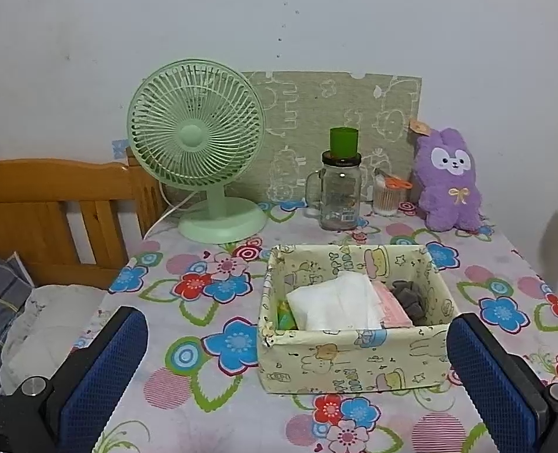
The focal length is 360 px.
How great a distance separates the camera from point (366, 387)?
33.9 cm

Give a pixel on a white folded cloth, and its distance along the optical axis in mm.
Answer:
(333, 305), 350 mm

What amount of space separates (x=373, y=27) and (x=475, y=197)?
1.302ft

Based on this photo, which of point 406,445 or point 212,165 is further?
point 212,165

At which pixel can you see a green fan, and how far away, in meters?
(197,149), 0.519 meters

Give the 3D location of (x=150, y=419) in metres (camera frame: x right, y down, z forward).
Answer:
(-0.134, 0.200, 0.320)

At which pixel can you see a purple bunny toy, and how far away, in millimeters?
[450, 181], 639 millimeters

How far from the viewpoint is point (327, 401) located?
1.127ft

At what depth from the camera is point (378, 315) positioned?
0.356 meters

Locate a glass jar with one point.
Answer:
(341, 190)

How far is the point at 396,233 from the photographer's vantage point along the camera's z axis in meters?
0.655

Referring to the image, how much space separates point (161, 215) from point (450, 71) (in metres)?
0.701

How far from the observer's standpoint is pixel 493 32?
0.601m

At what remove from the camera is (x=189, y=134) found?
503 mm

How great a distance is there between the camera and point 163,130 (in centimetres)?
50.7

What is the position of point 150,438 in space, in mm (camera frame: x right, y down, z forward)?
(-129, 211, 300)

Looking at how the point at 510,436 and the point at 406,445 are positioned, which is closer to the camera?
the point at 510,436

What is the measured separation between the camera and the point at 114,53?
65.4 cm

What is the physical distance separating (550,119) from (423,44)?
392mm

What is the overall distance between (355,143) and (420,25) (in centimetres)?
30.2

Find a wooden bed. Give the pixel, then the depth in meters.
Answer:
(39, 208), 0.795 meters

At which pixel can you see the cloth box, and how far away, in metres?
(353, 358), 0.316 metres

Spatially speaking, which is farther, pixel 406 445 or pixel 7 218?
pixel 7 218
